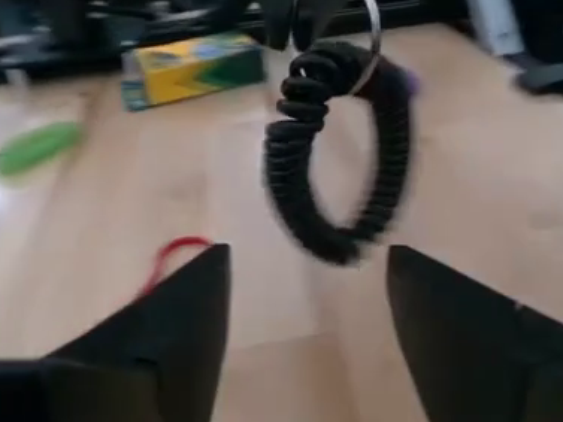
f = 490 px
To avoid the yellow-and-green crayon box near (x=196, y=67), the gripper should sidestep right.
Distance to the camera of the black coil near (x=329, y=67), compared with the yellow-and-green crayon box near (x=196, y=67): closer.
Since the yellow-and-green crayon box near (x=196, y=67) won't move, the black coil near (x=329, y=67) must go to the left in the image to meet it.
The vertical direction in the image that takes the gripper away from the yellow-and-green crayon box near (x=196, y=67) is down.
